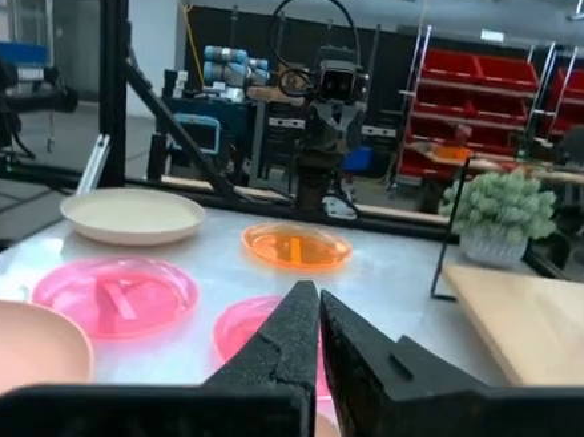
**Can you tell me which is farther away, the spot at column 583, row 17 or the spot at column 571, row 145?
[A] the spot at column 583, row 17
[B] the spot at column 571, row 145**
[A]

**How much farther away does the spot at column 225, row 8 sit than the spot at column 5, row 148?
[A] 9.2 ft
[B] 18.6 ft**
[A]

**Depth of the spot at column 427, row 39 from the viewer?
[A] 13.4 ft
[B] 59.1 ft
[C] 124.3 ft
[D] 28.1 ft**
[A]

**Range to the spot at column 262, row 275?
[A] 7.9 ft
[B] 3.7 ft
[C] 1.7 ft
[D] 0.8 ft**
[C]

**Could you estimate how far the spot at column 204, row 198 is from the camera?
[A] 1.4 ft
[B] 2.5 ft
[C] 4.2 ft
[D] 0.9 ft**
[B]

